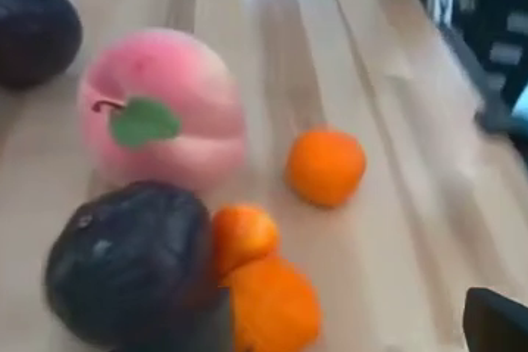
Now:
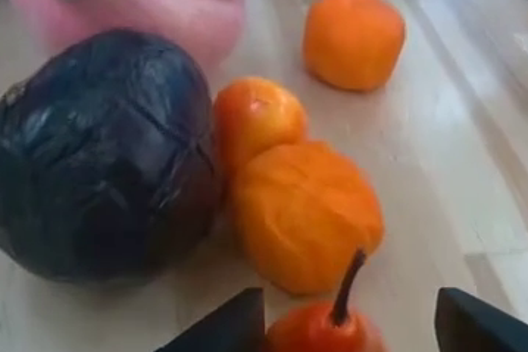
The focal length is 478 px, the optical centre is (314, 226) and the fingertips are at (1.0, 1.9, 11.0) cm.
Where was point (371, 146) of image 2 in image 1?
[326, 255]
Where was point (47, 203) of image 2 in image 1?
[102, 302]
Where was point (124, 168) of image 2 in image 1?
[151, 285]
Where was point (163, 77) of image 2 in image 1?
[182, 223]
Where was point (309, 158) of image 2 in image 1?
[274, 275]
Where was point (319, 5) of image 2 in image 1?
[302, 140]
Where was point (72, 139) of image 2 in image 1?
[123, 264]
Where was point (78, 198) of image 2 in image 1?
[121, 301]
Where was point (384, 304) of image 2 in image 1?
out of view
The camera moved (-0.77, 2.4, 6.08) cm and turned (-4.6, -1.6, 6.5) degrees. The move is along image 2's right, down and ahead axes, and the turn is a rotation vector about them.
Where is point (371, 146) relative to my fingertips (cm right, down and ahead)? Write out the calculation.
In image 1: (326, 255)
Lens distortion: small
Without the rotation = (326, 255) rotated by (4.6, 1.6, -6.5) degrees = (340, 214)
Disparity in y = 214 - 146 = 68 px
Pixels from centre = 214 - 226 = -12 px
Depth = (focal length * move down - pixels from centre * move ahead) / disparity = (478 * 2.4 - (-12) * 6.08) / 68 = (1147.2 - (-72.96)) / 68 = 1220.16 / 68 = 17.9 cm
Right of the camera = (x - centre x) * depth / focal length = (371 - 314) * 17.9 / 478 = 2.1 cm
Down from the camera = (y - centre y) * depth / focal length = (146 - 226) * 17.9 / 478 = -3.0 cm
From the fingertips = (right, down, depth) - fingertips = (2.1, -3.0, 17.9) - (1.0, 1.9, 11.0) = (1.1, -4.9, 6.9) cm
Between the fingers? no
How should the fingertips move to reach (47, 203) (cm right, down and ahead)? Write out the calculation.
In image 1: (102, 302)
Lens distortion: small
Without the rotation = (102, 302) rotated by (4.6, 1.6, -6.5) degrees = (128, 285)
Disparity in y = 285 - 203 = 82 px
Pixels from centre = 285 - 226 = 59 px
Depth = (focal length * move down - pixels from centre * move ahead) / disparity = (478 * 2.4 - 59 * 6.08) / 82 = (1147.2 - 358.72) / 82 = 788.48 / 82 = 9.6 cm
Right of the camera = (x - centre x) * depth / focal length = (47 - 314) * 9.6 / 478 = -5.4 cm
Down from the camera = (y - centre y) * depth / focal length = (203 - 226) * 9.6 / 478 = -0.5 cm
From the fingertips = (right, down, depth) - fingertips = (-5.4, -0.5, 9.6) - (1.0, 1.9, 11.0) = (-6.4, -2.4, -1.4) cm
Between the fingers? no
